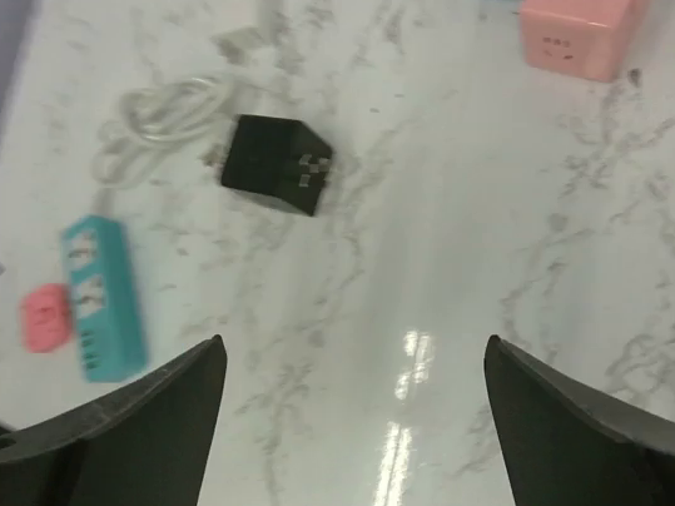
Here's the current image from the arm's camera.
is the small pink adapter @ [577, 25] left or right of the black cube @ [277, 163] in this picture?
right
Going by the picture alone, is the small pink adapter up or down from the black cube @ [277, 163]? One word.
up
